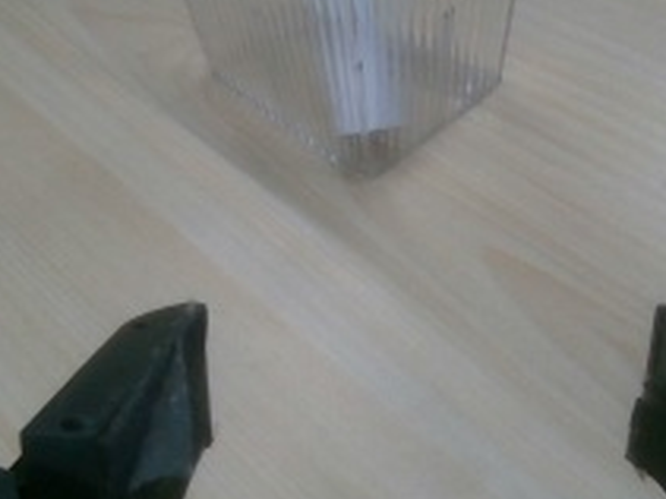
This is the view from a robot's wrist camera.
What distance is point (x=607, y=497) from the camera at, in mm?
176 mm
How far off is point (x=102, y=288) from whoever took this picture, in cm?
24 cm
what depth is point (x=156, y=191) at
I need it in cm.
26 cm
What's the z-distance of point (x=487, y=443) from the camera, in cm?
19 cm
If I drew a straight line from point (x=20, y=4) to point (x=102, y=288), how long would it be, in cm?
19 cm
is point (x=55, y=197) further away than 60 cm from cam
no
